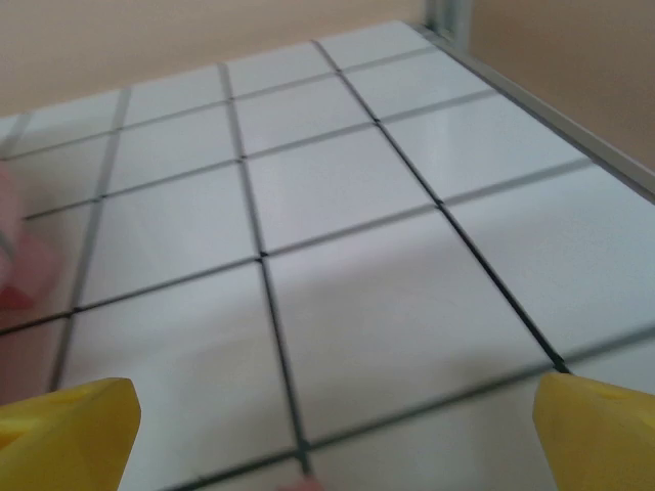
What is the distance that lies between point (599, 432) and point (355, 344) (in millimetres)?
104

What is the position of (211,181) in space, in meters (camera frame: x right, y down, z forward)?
(-0.077, -0.046, 0.270)

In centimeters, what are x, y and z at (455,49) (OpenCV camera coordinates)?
(11.9, -18.6, 37.2)

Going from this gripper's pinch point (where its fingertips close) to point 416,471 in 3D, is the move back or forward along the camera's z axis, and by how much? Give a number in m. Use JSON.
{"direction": "forward", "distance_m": 0.040}

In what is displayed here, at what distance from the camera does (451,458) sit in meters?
0.13

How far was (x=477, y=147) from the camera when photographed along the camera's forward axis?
0.25 meters

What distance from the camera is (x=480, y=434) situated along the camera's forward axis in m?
0.14

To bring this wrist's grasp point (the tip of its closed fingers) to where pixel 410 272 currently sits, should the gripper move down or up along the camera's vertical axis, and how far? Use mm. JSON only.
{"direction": "up", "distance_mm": 24}

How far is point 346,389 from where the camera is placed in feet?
0.51

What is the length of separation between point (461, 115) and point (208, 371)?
0.770ft

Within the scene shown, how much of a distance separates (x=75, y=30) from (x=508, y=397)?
0.48 m

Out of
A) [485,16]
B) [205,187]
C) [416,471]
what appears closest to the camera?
[416,471]

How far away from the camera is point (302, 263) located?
206 mm

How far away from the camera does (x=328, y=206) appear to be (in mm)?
234

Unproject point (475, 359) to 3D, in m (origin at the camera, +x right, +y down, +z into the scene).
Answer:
(0.058, 0.043, 0.157)

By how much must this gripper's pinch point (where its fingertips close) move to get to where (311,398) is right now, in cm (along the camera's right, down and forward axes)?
(-0.8, 2.3, 6.2)

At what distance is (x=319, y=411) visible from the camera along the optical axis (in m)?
0.15

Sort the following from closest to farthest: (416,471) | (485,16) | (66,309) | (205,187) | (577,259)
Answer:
(416,471) → (577,259) → (66,309) → (205,187) → (485,16)

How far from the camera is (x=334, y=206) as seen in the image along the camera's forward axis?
23.3cm

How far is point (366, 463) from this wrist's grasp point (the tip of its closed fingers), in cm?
5.9

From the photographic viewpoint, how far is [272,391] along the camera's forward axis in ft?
0.52

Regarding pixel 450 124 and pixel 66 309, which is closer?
pixel 66 309

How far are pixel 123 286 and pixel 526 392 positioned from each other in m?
0.20

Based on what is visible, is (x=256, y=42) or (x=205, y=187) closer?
(x=205, y=187)

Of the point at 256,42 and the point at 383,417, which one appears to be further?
the point at 256,42

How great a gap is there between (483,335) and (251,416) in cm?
9.7

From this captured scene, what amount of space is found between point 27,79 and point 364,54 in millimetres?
343
